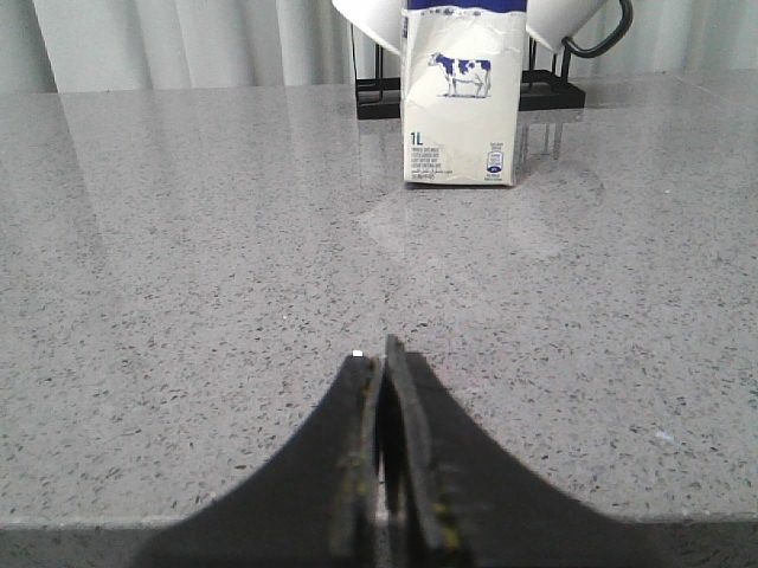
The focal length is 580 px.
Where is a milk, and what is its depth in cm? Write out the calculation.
Position in the image: (462, 44)
Edges: (403, 92), (519, 92)
Size in the image = 519 - 403 = 116 px
True size ≈ 7.1 cm
Depth = focal length · true size / size in the image = 580 · 7.1 / 116 = 35.5 cm
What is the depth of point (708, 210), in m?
0.352
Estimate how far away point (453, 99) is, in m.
0.364
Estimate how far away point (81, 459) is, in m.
0.193
